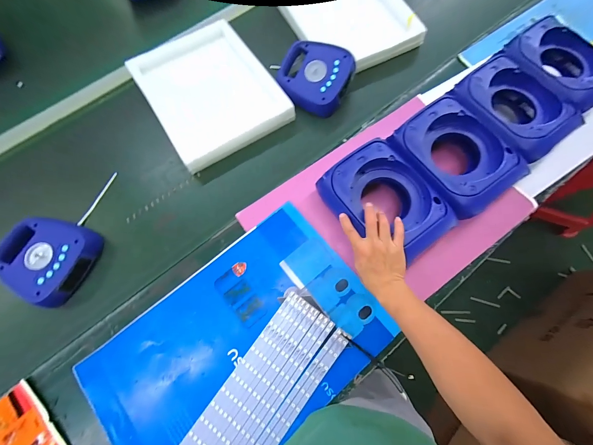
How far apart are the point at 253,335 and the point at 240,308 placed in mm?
57

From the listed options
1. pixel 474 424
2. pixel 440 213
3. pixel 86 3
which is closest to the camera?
pixel 474 424

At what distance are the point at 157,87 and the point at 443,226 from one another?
69.7 cm

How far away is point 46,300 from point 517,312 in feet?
5.31

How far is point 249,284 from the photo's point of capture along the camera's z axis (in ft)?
1.74

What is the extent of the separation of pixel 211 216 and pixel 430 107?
1.634ft

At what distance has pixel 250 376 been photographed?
47.4cm

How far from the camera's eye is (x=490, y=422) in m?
0.28

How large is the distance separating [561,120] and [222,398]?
810 mm

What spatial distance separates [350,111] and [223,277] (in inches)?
18.93

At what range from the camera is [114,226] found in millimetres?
567

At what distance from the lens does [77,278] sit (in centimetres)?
52.0

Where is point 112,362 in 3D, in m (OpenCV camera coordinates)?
(-0.334, 0.254, 0.476)

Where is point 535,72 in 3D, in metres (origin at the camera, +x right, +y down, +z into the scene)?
(0.494, -0.308, 0.542)

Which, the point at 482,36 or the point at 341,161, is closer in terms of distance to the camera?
the point at 341,161

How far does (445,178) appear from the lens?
1.647 ft

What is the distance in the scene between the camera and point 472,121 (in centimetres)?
51.1

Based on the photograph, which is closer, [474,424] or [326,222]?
[474,424]

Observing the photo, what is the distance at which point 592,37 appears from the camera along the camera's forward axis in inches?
26.65

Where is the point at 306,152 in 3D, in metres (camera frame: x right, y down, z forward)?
(0.024, -0.163, 0.614)

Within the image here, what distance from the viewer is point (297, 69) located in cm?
62.5

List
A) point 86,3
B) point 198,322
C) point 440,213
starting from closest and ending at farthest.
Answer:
point 440,213 → point 198,322 → point 86,3

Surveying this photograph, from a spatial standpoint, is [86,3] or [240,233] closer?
[240,233]
